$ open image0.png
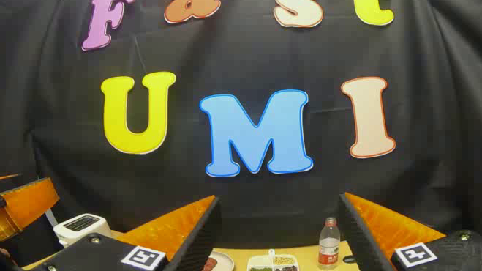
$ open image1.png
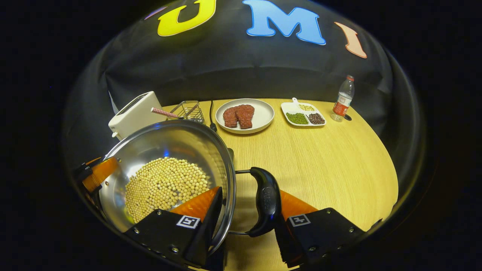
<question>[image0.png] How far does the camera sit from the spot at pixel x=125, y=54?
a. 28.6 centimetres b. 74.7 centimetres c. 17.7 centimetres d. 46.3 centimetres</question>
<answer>b. 74.7 centimetres</answer>
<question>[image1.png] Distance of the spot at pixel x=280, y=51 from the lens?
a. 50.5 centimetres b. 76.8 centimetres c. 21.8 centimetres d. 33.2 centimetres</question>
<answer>d. 33.2 centimetres</answer>
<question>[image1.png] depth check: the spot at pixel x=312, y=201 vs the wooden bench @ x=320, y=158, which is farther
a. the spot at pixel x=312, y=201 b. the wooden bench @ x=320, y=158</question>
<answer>b. the wooden bench @ x=320, y=158</answer>
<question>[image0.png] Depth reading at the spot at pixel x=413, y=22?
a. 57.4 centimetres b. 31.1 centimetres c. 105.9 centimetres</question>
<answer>a. 57.4 centimetres</answer>
